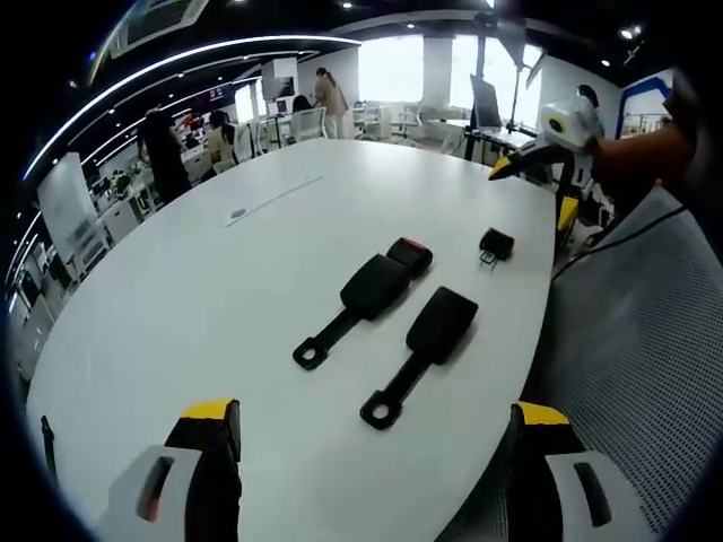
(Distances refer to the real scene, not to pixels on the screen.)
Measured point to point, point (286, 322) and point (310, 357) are 0.054 m apart.
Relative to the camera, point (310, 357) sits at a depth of 0.220 m.
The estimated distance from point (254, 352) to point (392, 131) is 4.405 m.
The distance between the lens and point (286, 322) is 0.250 m.
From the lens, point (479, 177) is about 0.551 m away.
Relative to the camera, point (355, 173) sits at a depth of 0.544 m.
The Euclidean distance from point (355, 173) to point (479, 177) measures 0.331 m.
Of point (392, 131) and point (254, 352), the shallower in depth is point (254, 352).
